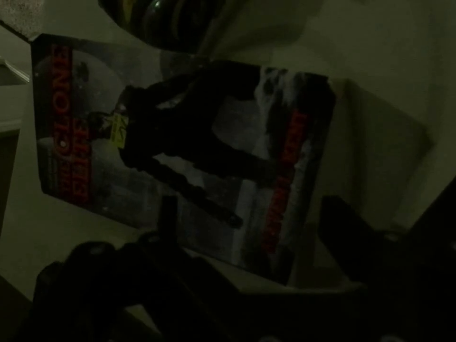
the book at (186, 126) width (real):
10 centimetres
